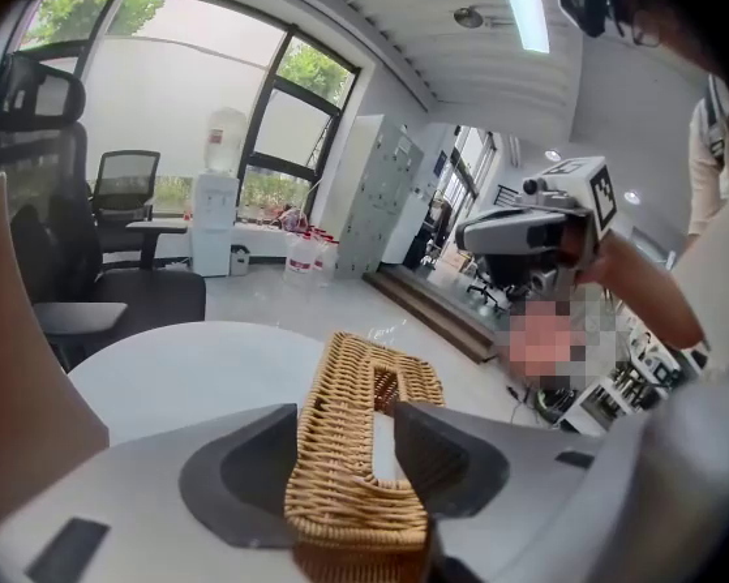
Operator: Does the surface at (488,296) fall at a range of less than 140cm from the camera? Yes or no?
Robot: No.
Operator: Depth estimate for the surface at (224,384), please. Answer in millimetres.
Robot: 179
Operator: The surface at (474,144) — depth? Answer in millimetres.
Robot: 4203
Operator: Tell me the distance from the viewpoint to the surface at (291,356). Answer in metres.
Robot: 0.260
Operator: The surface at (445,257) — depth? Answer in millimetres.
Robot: 5886
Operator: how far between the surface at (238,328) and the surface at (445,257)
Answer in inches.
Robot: 249.7
